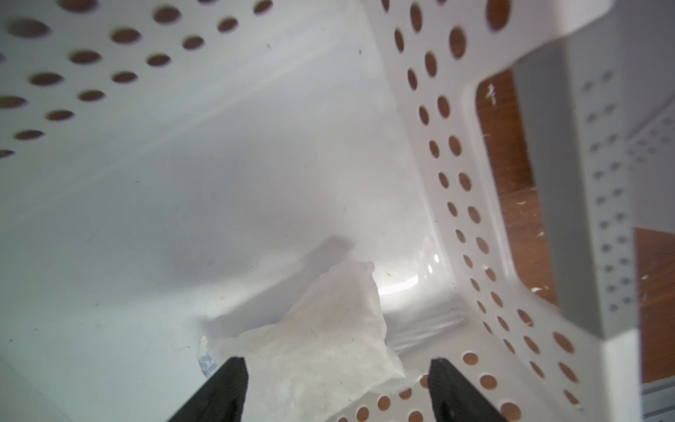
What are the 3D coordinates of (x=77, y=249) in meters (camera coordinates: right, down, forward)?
(-0.137, 0.009, 0.124)

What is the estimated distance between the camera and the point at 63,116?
0.103 meters

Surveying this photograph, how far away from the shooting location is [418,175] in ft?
0.438

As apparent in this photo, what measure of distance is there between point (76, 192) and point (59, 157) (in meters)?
0.016

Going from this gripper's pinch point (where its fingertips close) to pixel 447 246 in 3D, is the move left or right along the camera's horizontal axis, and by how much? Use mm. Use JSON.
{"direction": "right", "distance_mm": 66}

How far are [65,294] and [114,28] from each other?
13.1cm

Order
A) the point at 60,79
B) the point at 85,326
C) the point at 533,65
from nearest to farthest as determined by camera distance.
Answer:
1. the point at 533,65
2. the point at 60,79
3. the point at 85,326

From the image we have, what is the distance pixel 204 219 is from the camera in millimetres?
128

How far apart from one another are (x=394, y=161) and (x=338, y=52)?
57 millimetres

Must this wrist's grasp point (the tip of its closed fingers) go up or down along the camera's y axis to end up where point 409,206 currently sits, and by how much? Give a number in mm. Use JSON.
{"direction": "up", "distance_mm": 63}

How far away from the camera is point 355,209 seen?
5.34 inches

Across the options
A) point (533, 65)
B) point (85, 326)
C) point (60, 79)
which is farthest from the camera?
point (85, 326)

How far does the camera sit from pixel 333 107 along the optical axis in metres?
0.120

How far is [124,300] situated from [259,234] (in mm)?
84

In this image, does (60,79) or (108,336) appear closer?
(60,79)

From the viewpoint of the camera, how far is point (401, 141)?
128mm

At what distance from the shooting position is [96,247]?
0.411 ft

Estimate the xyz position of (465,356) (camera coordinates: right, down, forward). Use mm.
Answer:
(76, 71, 142)

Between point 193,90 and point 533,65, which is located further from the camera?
point 193,90

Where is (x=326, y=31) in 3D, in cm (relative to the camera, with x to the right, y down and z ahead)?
(-0.6, -8.7, 11.1)

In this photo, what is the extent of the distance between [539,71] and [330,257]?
0.370 feet

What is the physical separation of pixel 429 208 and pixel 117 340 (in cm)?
19.8

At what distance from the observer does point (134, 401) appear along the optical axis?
5.96 inches

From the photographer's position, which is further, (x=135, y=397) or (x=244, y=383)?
(x=135, y=397)

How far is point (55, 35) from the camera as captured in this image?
0.252 ft

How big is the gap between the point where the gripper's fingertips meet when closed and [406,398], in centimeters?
7.1

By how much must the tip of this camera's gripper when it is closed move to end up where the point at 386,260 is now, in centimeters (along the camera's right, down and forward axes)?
(2.9, -3.2, 5.1)
